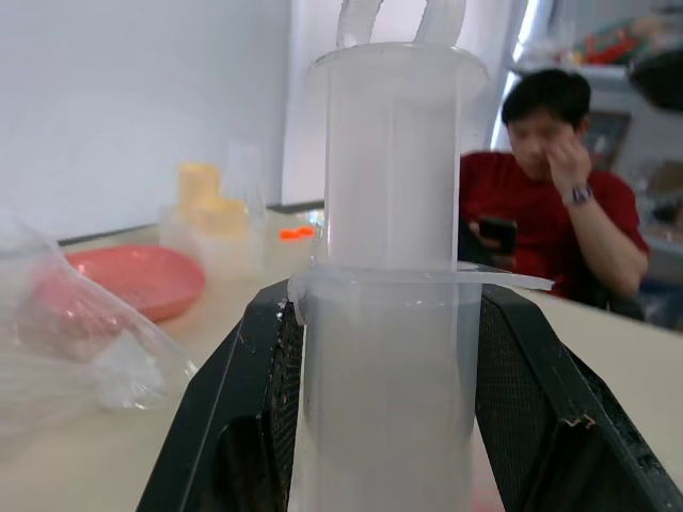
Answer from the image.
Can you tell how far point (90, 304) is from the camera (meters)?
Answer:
0.30 m, roughly.
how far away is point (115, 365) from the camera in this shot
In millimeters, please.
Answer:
It's roughly 282 mm from the lens.
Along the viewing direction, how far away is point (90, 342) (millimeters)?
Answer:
291 mm or so.
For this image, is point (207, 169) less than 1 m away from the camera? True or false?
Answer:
true
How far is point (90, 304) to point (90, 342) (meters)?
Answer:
Just about 0.03 m.
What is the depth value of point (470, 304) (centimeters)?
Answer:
That's 8 cm.
